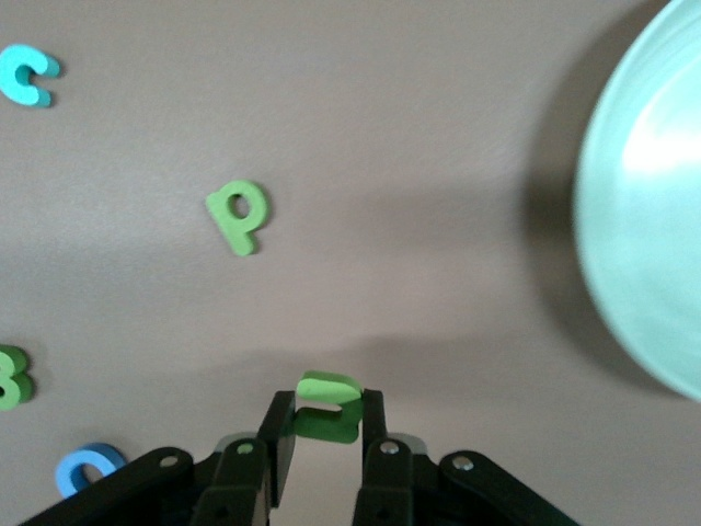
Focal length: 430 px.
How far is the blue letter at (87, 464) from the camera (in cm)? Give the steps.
Real size ≈ 3.3 cm
Edges: (56, 482), (115, 449)
Apparent size = √((115 − 56)² + (482 − 449)²) = 68 px
Distance = focal length × real size ÷ apparent size = 430 × 3.3 ÷ 68 = 20.9 cm
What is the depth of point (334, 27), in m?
0.189
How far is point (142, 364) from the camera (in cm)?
21.2
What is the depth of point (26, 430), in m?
0.218
